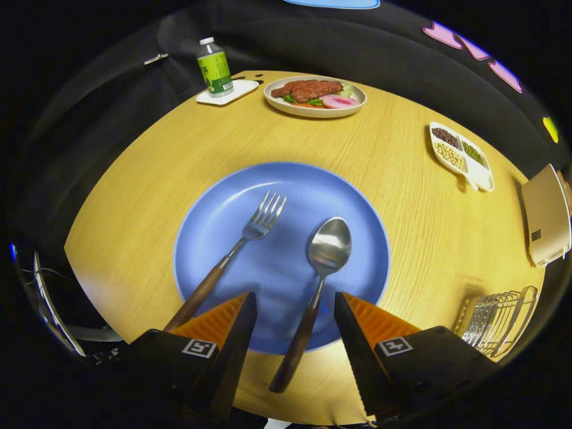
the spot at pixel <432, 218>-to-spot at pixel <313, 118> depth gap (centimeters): 10.8
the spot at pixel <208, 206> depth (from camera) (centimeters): 19.5
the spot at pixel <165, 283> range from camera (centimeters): 17.5
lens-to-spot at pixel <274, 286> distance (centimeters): 16.5
